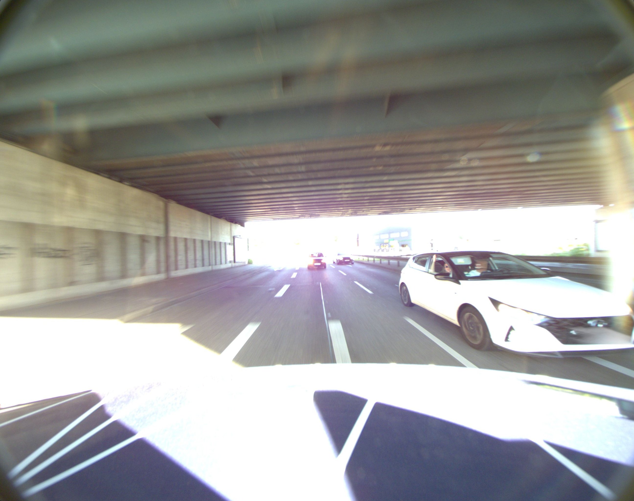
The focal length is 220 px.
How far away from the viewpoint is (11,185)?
6.18m

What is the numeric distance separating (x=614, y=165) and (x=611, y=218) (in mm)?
1130

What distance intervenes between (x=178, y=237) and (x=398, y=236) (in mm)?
61000

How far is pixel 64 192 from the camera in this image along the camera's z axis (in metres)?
7.50

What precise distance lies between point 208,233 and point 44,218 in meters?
10.5

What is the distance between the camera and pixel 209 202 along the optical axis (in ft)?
48.5

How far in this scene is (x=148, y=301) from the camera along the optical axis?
306 inches

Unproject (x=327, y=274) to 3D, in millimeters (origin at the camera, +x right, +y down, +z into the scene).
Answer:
(645, 1486, 15255)

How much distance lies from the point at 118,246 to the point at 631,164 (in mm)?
15702

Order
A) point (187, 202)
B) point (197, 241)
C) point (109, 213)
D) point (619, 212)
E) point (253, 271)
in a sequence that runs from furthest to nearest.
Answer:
point (253, 271) → point (197, 241) → point (187, 202) → point (109, 213) → point (619, 212)

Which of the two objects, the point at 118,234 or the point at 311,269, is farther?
the point at 311,269

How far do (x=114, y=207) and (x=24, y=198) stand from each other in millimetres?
2873

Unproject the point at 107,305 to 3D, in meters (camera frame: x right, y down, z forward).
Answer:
(-6.82, 1.69, 7.21)

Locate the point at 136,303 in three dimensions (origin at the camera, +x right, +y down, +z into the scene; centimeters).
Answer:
(-600, 167, 734)

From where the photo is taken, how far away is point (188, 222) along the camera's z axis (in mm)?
14735

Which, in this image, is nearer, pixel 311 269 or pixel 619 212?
pixel 619 212

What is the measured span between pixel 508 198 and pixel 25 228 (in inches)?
976

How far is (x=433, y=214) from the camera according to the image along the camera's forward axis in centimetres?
2292

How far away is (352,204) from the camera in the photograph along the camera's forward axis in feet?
57.5

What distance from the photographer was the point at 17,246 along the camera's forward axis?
20.6ft

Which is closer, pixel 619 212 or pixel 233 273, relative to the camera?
pixel 619 212

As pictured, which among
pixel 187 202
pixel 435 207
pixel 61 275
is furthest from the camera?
pixel 435 207

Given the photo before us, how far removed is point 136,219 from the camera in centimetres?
1042
